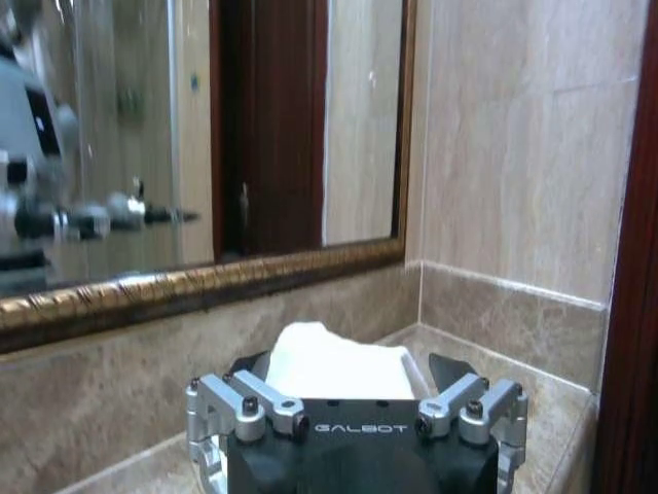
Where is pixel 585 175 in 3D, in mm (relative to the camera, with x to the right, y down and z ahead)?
(463, -105, 609)

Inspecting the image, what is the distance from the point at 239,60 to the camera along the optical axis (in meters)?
1.554

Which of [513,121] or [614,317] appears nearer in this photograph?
[614,317]

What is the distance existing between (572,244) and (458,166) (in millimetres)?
261

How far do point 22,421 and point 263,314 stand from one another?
285mm

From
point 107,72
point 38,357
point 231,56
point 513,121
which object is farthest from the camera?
point 231,56

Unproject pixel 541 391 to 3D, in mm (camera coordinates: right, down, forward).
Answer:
(380, 192, 606)

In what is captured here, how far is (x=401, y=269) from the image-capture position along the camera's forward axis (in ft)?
2.564

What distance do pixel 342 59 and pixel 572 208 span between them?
2.233 feet

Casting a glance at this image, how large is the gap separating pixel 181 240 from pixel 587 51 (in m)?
1.829

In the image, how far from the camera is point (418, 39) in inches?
31.60

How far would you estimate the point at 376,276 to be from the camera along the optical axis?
0.716 meters

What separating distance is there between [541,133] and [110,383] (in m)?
0.780

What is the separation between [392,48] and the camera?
890mm

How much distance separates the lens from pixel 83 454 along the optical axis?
0.379 metres

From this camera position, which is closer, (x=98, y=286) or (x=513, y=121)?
(x=98, y=286)

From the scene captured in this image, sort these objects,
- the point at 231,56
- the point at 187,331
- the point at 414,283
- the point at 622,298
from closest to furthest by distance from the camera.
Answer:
the point at 187,331, the point at 622,298, the point at 414,283, the point at 231,56

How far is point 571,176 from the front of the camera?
624mm

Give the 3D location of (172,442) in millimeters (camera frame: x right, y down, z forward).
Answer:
(-216, 191, 445)

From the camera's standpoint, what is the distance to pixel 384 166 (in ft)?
3.065

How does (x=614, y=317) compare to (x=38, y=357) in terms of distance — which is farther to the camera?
(x=614, y=317)

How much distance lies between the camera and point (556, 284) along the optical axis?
64.4 cm

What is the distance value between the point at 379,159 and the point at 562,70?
0.441m
